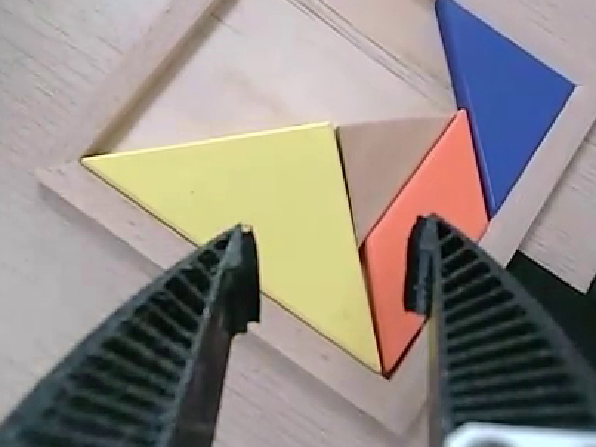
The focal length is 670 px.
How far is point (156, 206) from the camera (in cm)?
18.0
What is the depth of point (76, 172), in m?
0.182
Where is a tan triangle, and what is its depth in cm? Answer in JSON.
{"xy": [382, 153], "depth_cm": 18.8}
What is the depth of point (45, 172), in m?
0.183
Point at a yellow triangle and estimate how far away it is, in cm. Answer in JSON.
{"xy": [277, 181], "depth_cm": 18.4}
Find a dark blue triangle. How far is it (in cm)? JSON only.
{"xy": [513, 96], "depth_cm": 19.7}
